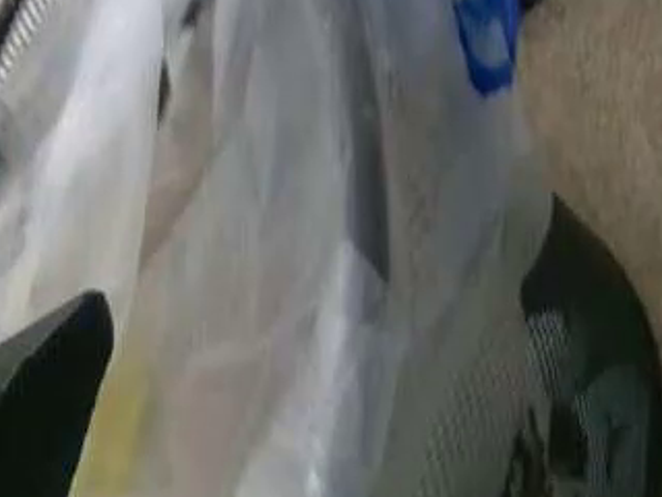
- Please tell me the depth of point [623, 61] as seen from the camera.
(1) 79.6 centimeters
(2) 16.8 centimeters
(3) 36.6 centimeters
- 3
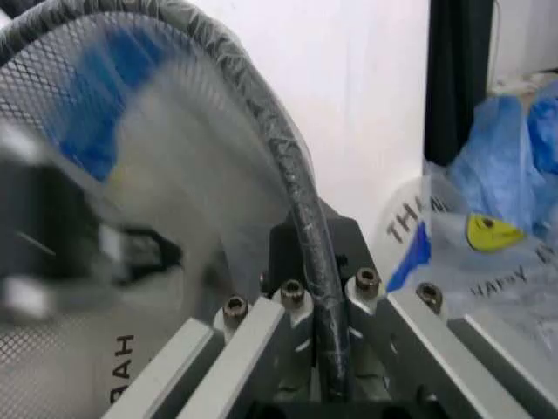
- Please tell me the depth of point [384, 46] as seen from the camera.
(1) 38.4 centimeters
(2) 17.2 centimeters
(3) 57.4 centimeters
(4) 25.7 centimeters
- 1
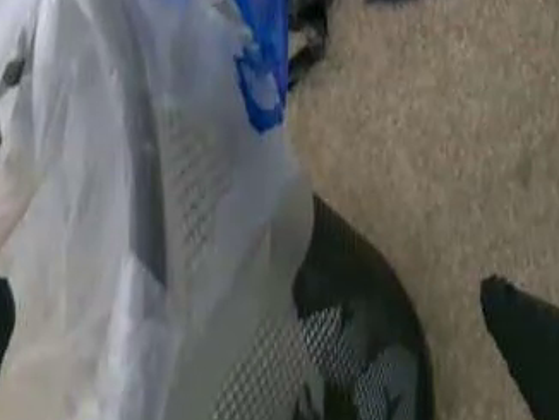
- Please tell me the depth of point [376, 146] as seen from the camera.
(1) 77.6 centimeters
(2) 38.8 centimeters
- 2
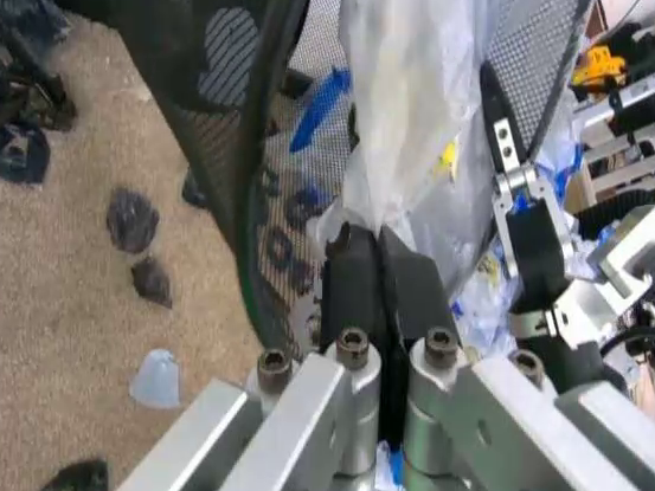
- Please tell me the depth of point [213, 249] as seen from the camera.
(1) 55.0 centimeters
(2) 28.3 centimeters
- 1
